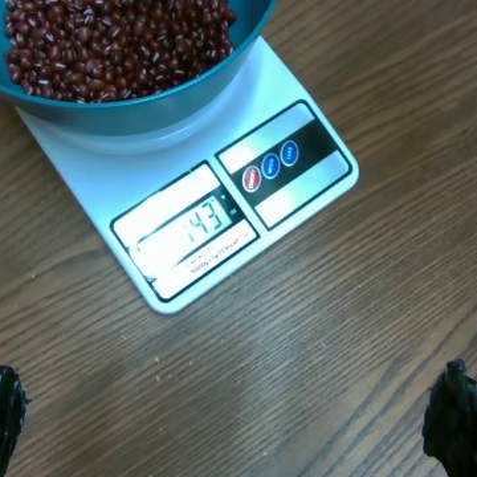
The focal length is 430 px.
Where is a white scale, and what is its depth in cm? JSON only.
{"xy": [195, 191], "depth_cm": 24.9}
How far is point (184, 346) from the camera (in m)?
0.248
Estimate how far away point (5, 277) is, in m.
0.249
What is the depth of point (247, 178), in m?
0.254
